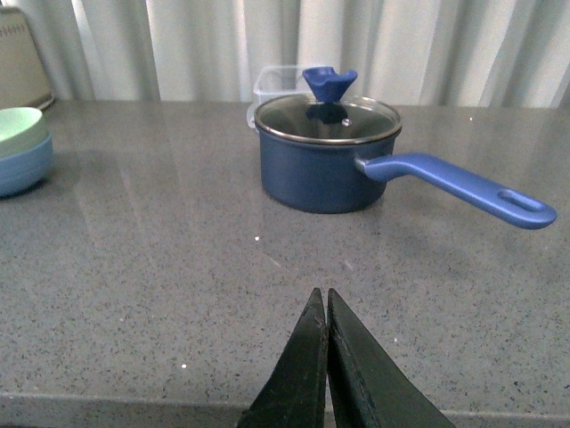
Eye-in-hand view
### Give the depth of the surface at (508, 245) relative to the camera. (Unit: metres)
0.358 m

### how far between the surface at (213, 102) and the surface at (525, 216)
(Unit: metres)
0.690 m

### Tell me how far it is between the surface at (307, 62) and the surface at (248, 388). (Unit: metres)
0.669 m

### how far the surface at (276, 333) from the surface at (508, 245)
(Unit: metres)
0.257 m

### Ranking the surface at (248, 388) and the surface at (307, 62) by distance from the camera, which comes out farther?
the surface at (307, 62)

